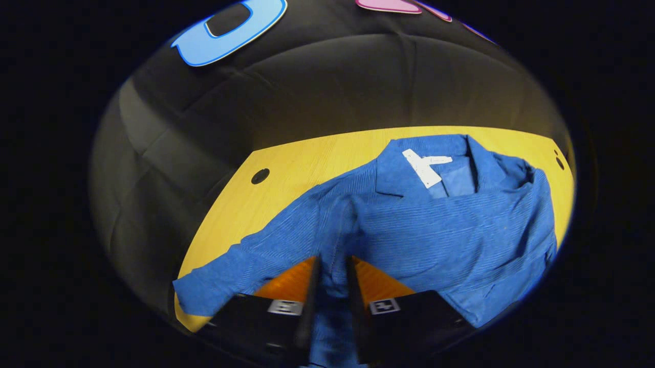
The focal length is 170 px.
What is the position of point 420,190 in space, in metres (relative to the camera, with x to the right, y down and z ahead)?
(0.124, 0.004, 0.197)

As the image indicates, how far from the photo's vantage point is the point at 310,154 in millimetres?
370

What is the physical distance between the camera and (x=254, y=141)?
450 mm

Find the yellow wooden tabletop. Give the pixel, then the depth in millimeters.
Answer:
[307,164], 348 millimeters

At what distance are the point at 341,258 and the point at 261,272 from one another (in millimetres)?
119

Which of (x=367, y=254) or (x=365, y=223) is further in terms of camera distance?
(x=365, y=223)

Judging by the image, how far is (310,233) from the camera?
212mm

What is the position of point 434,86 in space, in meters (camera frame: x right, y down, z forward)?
(0.209, -0.227, 0.211)

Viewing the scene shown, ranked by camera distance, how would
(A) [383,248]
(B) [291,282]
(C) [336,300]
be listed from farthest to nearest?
(A) [383,248]
(C) [336,300]
(B) [291,282]

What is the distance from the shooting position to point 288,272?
11.2 centimetres

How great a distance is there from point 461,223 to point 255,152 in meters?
0.569

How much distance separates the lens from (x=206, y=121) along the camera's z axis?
35.1 centimetres

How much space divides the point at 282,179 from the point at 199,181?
0.497m

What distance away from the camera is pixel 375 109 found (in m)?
0.307

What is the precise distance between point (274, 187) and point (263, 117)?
214 millimetres

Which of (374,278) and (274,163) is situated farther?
(274,163)

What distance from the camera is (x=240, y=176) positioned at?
43.2 centimetres

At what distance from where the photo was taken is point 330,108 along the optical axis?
327mm

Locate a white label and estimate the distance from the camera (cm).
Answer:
[421,166], 22.4 cm
